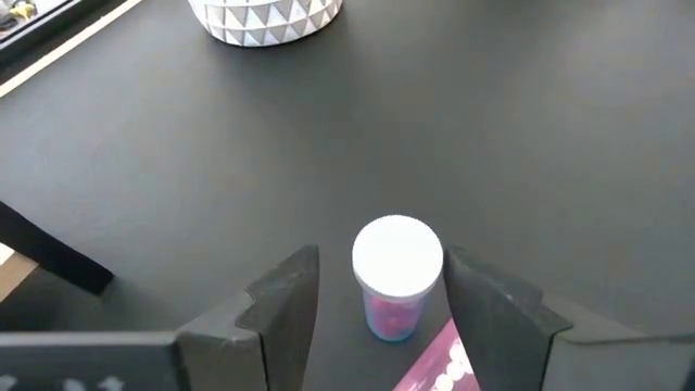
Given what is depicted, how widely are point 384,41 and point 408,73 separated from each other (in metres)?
0.043

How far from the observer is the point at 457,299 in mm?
93

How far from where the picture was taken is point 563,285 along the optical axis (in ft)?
0.516

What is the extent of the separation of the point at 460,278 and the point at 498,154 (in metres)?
0.132

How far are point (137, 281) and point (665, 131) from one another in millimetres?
300

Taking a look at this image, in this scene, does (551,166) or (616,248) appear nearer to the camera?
(616,248)

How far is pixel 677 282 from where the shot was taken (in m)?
0.154

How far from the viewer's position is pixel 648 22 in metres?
0.261

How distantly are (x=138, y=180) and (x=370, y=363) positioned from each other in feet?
0.556

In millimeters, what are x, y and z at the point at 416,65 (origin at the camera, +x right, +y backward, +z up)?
(47, -252, 96)

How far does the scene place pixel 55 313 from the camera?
166mm

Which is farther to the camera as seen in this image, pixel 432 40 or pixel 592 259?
pixel 432 40

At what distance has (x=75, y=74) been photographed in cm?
27.5

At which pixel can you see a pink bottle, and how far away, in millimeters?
[437, 367], 138 millimeters

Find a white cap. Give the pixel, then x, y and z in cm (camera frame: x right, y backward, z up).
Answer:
(399, 265), at (1.4, -10.1, -1.9)

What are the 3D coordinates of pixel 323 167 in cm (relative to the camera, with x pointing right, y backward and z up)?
(-1.6, -20.5, 1.8)

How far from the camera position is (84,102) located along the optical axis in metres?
0.255

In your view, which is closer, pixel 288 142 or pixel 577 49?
pixel 288 142

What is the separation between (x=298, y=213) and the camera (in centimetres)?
18.8
